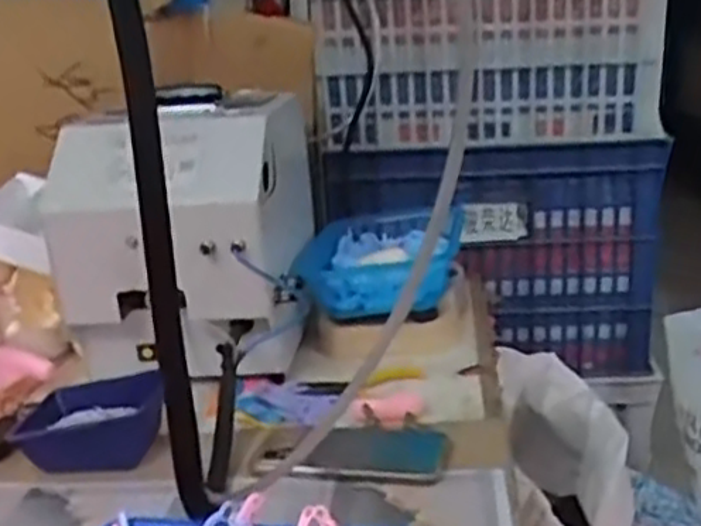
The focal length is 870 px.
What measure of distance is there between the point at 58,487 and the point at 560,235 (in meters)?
0.870

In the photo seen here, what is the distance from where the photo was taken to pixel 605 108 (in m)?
1.264

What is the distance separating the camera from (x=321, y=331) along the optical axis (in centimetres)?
101.9

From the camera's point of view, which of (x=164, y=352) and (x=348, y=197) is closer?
(x=164, y=352)

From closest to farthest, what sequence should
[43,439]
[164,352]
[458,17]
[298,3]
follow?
[164,352] → [43,439] → [298,3] → [458,17]

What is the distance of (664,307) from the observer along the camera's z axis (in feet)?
8.225

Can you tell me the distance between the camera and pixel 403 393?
822 mm

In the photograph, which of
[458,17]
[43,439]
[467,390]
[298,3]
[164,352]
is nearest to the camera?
[164,352]

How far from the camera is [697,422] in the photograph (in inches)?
43.73

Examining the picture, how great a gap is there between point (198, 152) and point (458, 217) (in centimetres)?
36.6

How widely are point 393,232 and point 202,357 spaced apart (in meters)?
0.353

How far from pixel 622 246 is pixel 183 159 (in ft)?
2.557

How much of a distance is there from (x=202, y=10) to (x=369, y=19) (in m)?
0.213

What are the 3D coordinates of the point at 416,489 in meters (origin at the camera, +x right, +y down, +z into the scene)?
(0.052, 0.180, 0.688)

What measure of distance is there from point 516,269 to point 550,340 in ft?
0.478

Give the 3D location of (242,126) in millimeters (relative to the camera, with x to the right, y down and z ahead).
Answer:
(-106, -134, 859)

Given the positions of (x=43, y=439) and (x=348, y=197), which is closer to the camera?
(x=43, y=439)

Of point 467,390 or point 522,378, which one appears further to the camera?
point 522,378

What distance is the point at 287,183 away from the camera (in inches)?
38.29

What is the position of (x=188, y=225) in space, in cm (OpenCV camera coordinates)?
(-14.7, -3.4, 80.0)

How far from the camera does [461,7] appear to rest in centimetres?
125.4

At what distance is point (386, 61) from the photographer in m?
1.296

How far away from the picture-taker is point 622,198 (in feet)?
4.360
